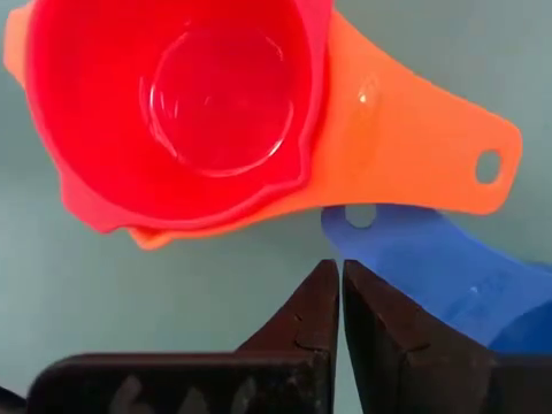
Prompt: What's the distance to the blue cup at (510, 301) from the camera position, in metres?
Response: 0.105 metres

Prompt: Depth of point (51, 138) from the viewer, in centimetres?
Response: 10.3 centimetres

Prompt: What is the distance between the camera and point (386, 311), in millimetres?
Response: 71 millimetres

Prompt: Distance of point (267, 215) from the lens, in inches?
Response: 4.1 inches

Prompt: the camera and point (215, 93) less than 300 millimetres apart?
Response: yep

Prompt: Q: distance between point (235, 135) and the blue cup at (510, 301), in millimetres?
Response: 108 millimetres

